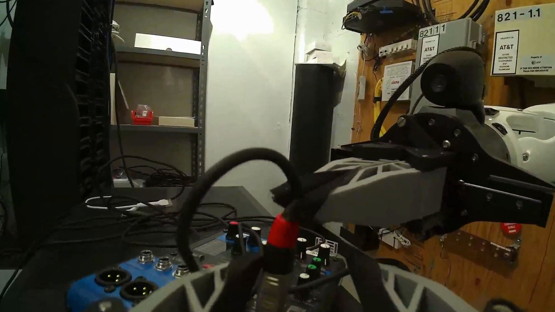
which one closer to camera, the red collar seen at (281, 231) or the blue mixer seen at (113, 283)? the red collar
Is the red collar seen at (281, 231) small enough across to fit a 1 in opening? yes
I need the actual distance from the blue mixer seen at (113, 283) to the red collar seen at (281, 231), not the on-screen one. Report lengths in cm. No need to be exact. 12 cm
